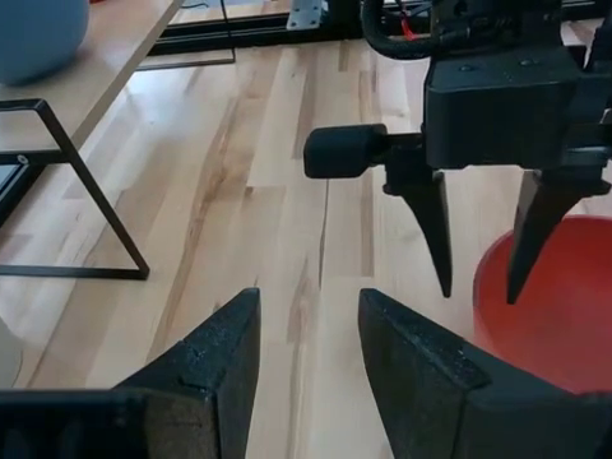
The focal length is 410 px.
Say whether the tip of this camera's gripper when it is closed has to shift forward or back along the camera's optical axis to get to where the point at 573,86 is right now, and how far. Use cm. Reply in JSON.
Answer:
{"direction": "forward", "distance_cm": 3.5}

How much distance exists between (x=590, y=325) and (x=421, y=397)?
0.941ft

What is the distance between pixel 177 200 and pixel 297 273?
165mm

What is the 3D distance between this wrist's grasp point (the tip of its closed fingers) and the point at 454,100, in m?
0.095

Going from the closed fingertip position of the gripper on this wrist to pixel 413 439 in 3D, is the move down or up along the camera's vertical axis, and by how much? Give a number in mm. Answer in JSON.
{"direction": "down", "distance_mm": 18}

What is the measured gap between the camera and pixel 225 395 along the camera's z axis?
62 millimetres

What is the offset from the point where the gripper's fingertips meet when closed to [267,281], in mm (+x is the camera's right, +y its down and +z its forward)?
(-35, 24, 245)

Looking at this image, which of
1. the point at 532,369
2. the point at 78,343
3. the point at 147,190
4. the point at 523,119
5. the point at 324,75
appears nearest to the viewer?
the point at 523,119

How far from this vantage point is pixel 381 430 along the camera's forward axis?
0.885 ft

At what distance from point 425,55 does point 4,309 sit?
403mm

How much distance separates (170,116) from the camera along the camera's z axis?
544 millimetres

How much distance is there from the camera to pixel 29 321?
348 millimetres

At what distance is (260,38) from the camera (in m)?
0.646

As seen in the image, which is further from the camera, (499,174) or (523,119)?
(499,174)

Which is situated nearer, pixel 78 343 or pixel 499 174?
pixel 78 343

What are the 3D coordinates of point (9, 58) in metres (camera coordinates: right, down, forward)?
(-0.217, -0.126, 0.285)

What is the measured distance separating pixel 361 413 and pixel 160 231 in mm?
254

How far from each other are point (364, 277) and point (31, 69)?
311mm

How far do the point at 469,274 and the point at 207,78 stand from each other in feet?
1.512

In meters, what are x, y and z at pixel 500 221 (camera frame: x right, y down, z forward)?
(0.169, -0.007, 0.376)

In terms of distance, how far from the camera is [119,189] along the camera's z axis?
45.5 cm

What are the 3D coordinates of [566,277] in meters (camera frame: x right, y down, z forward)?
(0.190, 0.035, 0.316)

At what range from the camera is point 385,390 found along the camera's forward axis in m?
0.087

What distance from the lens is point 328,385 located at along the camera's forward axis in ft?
0.957

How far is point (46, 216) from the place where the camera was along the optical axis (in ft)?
1.432

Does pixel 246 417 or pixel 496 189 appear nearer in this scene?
pixel 246 417

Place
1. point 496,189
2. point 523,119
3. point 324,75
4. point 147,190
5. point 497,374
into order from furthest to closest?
point 324,75 > point 147,190 > point 496,189 > point 523,119 > point 497,374
